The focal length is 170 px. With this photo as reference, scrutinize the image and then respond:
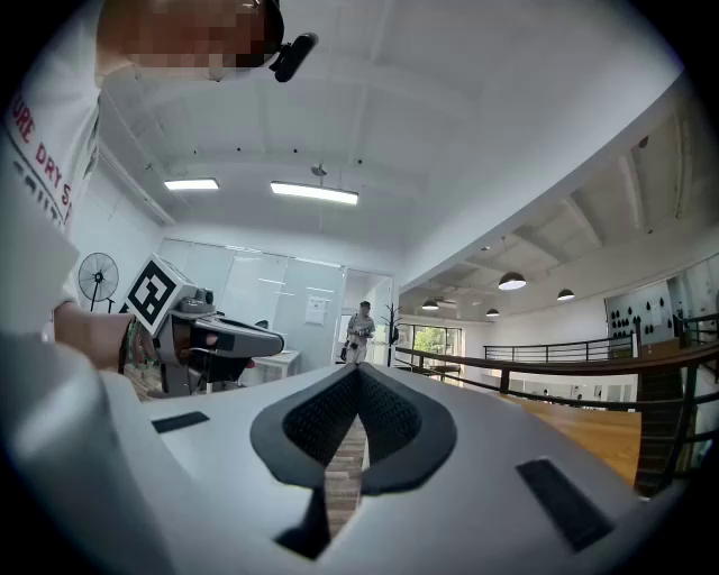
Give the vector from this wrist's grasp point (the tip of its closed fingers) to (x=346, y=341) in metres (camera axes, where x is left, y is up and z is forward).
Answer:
(0.284, -1.087, 3.148)

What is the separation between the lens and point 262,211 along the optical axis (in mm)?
3077

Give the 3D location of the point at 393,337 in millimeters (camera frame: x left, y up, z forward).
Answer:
(-540, -885, 2734)

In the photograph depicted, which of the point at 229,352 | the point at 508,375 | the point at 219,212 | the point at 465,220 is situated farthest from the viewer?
the point at 219,212

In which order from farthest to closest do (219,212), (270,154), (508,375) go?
(219,212) → (270,154) → (508,375)

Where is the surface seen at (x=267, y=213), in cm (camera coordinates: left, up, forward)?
(191.5, 144.8, 309.1)

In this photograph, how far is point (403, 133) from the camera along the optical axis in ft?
6.318

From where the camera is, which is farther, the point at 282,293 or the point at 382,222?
the point at 382,222

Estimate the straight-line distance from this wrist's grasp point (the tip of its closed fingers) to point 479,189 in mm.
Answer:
2160

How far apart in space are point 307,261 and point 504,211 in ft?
9.730

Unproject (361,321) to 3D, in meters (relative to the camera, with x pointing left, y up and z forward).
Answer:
(0.002, -0.722, 3.232)

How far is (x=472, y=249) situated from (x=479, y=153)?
1151 millimetres

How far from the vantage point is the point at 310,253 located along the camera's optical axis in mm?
3103

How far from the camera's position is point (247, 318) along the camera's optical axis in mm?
2611

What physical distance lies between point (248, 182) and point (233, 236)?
1.110 meters

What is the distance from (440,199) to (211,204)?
459.4cm

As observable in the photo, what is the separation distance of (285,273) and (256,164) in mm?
2048

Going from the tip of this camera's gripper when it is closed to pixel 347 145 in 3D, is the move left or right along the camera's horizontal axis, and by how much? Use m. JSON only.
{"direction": "left", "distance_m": 0.202}

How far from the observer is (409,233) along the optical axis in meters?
3.341

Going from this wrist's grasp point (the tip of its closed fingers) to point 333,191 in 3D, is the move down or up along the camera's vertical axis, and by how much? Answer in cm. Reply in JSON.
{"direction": "up", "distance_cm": 126.6}

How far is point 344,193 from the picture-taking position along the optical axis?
2.069 metres

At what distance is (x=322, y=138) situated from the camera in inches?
82.17

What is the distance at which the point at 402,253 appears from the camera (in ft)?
11.456

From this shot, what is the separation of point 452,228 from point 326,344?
104.39 inches

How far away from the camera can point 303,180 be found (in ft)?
8.754

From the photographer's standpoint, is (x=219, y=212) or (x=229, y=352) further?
(x=219, y=212)

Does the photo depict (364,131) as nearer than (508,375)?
No
